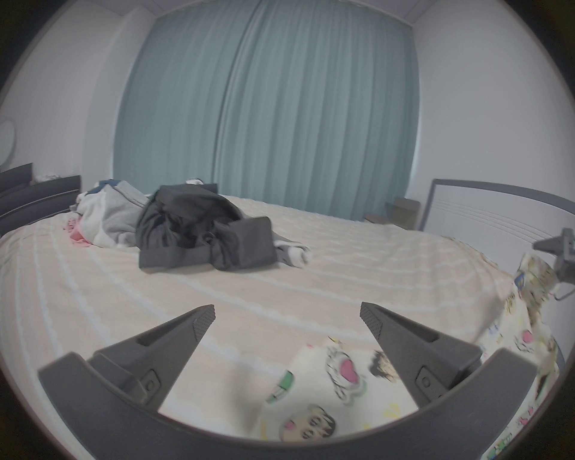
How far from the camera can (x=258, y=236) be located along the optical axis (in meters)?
0.316

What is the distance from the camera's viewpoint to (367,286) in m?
0.307

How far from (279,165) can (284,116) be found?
0.415 m

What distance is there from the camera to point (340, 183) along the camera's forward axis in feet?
4.106

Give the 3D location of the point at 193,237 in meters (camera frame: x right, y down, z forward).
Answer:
(-0.201, 0.014, 0.301)

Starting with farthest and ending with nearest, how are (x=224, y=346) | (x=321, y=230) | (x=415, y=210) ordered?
(x=415, y=210), (x=321, y=230), (x=224, y=346)

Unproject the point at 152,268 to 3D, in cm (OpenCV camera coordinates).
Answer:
(-25.2, 7.2, 22.9)

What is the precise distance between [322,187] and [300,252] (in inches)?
41.46

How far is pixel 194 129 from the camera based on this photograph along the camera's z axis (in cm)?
111.7

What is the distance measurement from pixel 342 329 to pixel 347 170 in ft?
4.201

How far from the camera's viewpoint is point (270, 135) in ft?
3.742

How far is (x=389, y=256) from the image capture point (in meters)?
0.464

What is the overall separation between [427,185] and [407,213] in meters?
0.278

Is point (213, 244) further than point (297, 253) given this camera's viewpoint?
No

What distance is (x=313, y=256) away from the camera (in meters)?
0.414

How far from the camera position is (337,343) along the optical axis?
0.165 m

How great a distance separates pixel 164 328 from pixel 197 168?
1.526 m

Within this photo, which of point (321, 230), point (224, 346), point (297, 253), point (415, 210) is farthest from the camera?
point (415, 210)

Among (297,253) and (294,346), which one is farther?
(297,253)

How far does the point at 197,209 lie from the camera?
29.3 cm

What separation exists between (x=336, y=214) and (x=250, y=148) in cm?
93.1

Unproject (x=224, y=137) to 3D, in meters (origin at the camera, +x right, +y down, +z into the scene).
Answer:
(-0.526, -0.784, 1.129)

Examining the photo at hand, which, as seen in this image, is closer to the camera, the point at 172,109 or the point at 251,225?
the point at 251,225
